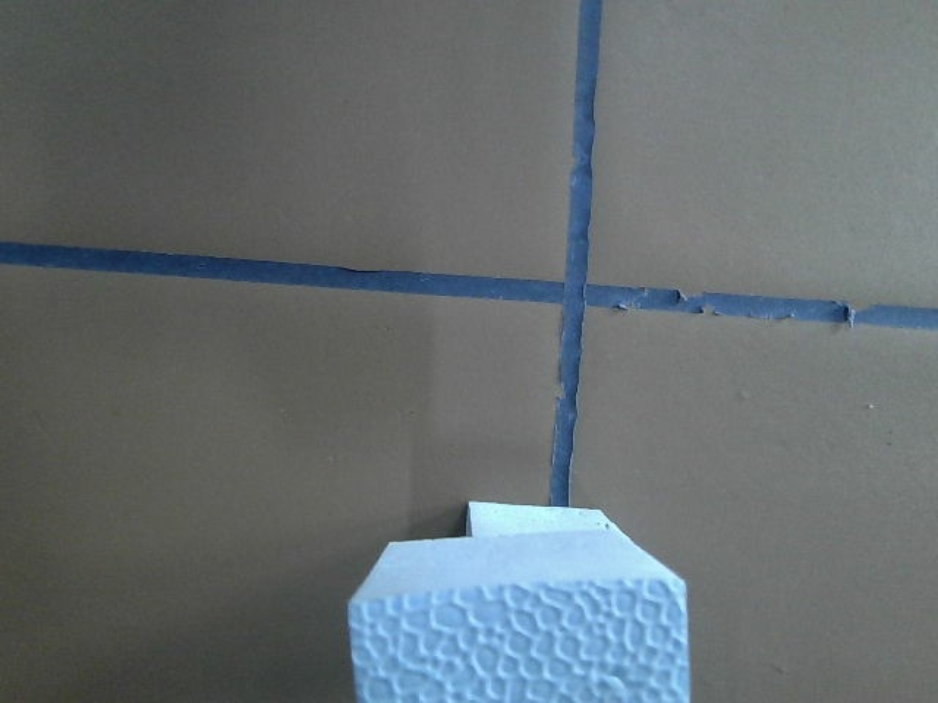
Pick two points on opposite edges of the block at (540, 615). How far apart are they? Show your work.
Actual size ≈ 6.6 cm
Endpoints: (349, 615), (686, 615)
Size in pixels = 686 − 349 = 337 px
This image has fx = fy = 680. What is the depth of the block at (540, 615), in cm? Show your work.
Distance from the camera = focal length × actual size / size in pixels = 680 × 6.6 / 337 = 13.3 cm
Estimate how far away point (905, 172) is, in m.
0.313
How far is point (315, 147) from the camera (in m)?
0.302
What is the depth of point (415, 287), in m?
0.304
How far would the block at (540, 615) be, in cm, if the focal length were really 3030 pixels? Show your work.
Distance from the camera = focal length × actual size / size in pixels = 3030 × 6.6 / 337 = 59.3 cm
